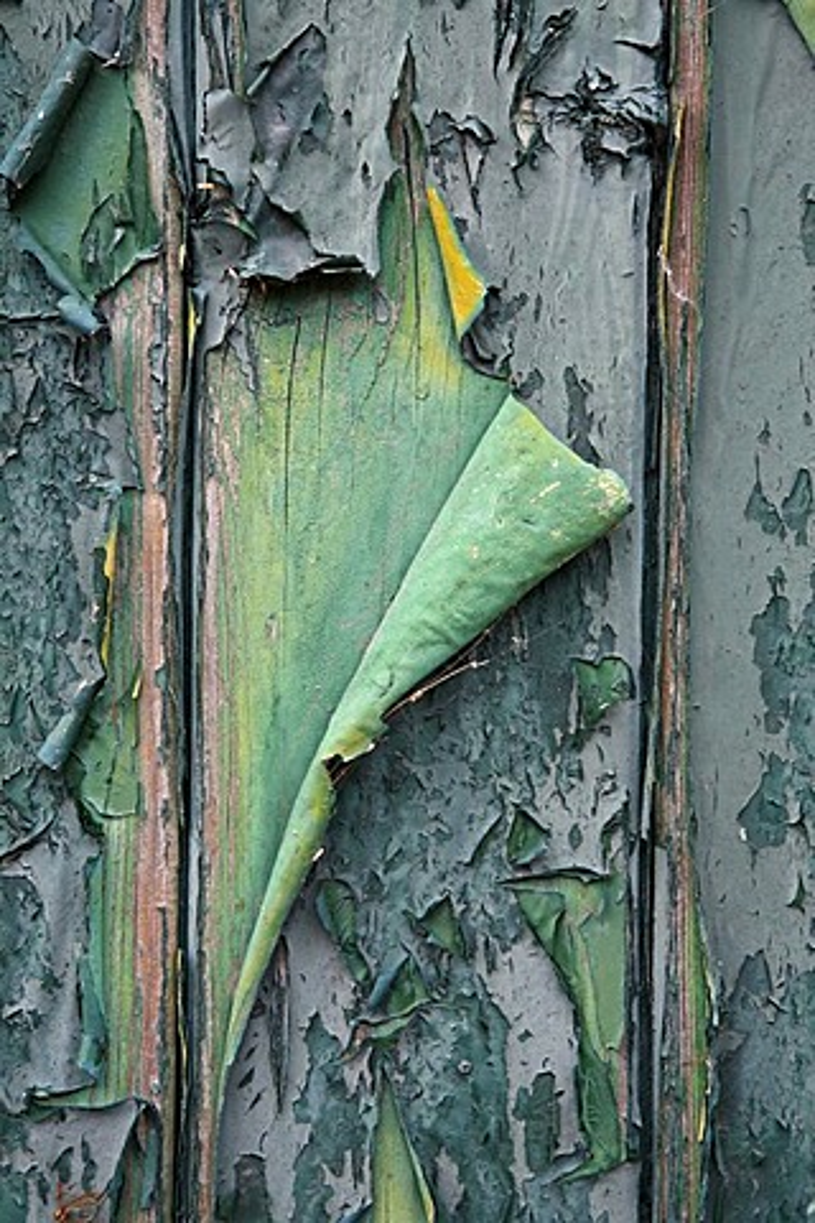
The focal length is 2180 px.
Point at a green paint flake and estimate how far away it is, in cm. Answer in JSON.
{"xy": [370, 559], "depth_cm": 44.4}
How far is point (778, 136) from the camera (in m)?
0.450
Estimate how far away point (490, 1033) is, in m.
0.445
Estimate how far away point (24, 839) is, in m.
0.439
